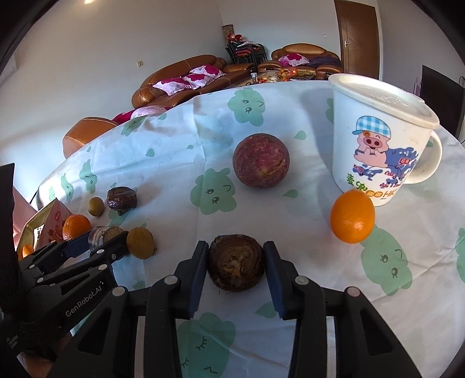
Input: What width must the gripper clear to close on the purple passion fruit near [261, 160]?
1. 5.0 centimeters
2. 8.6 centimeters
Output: 1
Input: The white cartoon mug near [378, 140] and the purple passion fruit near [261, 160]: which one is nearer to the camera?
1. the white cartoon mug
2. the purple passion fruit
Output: 1
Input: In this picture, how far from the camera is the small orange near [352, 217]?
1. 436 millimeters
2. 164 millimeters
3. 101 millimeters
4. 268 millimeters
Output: 3
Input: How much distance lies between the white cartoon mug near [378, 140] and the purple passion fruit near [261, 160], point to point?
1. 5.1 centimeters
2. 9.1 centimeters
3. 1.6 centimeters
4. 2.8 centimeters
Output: 2
